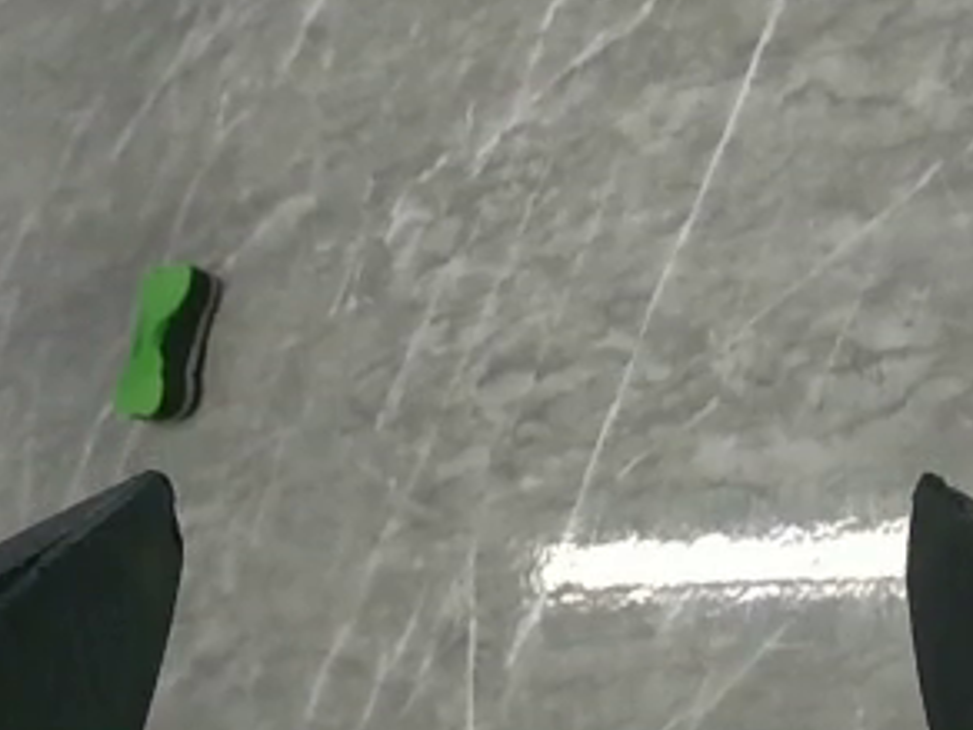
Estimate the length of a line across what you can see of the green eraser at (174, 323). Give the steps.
True size ≈ 7.1 cm
Opposite edges: (152, 418), (187, 268)
Apparent size = sqrt((187 - 152)^2 + (418 - 268)^2) = 154 px
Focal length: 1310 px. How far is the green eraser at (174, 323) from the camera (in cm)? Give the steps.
Distance = focal length * true size / apparent size = 1310 * 7.1 / 154 = 60.4 cm
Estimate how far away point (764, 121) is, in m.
0.470
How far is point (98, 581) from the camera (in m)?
0.126
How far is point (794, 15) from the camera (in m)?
0.477
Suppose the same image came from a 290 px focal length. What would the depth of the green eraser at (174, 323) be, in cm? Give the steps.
Distance = focal length * true size / apparent size = 290 * 7.1 / 154 = 13.4 cm
